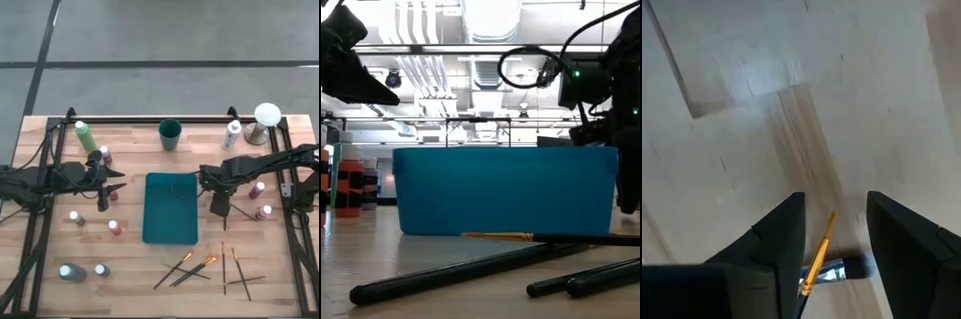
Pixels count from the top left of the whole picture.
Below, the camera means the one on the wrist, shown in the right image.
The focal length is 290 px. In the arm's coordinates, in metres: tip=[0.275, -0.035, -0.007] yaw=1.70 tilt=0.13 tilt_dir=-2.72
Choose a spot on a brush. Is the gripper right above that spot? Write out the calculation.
Brush: pixel (818, 253)
Spot straight below the gripper: (842, 201)
Gap right in the image ≈ -0.010 m
Gap up in the image ≈ -0.021 m
Image right, in the arm's axes = (cos(yaw), sin(yaw)) = (cos(1.70), sin(1.70)) = (-0.129, 0.992)
Image up, in the arm's axes = (-sin(yaw), cos(yaw)) = (-0.992, -0.129)
Move = gap right × image right + gap up × image up = -0.010 × (-0.129, 0.992) + (-0.021) × (-0.992, -0.129) = (0.022, -0.007) m
New position = tip + move = (0.275, -0.035) + (0.022, -0.007) = (0.297, -0.042) m
Length of the move = √(0.022² + (-0.007)²) = 0.023 m
Lined up (within 0.02 m)? 0.023 ≥ 0.02, so no
